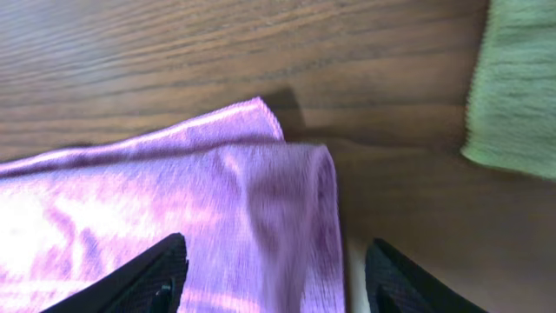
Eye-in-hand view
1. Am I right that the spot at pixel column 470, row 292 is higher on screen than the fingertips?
no
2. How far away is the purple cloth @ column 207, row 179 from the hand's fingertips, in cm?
around 6.3 cm
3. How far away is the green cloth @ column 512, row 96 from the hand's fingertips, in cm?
around 10.9 cm
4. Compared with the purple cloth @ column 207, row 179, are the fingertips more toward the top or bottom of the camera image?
bottom
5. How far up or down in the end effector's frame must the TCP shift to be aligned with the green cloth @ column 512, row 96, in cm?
up: 4.7 cm
